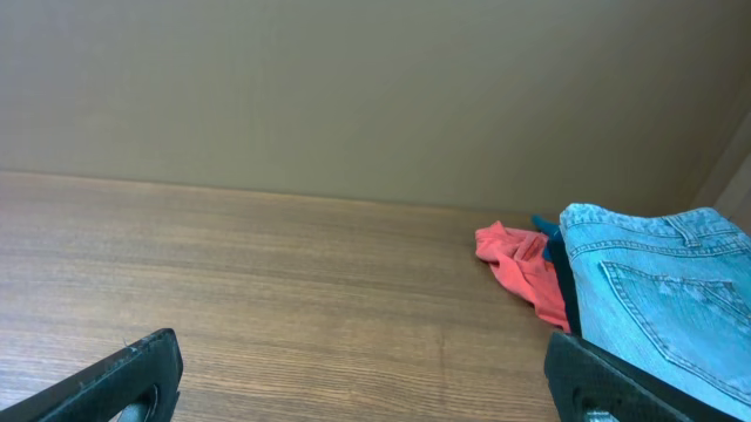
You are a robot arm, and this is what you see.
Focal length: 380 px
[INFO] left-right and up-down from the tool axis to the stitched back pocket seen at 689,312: 28.4 centimeters right; 15.3 centimeters down.
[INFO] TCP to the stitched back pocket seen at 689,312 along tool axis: 20.0 centimeters.
